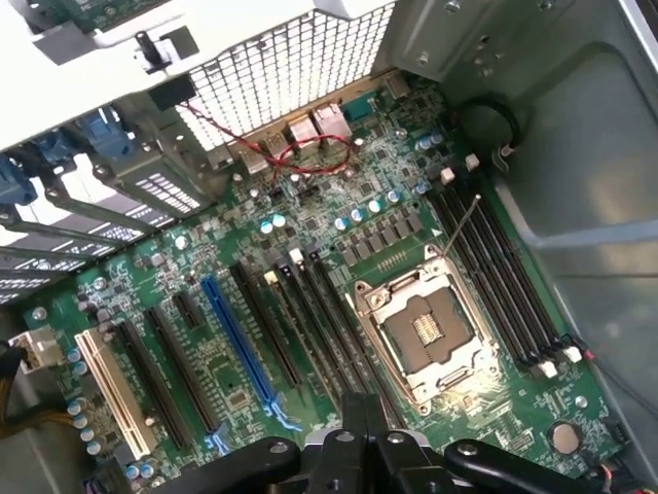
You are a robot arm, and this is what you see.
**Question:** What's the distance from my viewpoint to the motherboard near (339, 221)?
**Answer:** roughly 10.7 inches

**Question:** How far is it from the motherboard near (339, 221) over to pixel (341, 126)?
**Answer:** roughly 2.4 inches

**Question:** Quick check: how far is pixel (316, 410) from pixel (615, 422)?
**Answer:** roughly 8.3 inches

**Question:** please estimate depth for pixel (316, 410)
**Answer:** roughly 10.6 inches

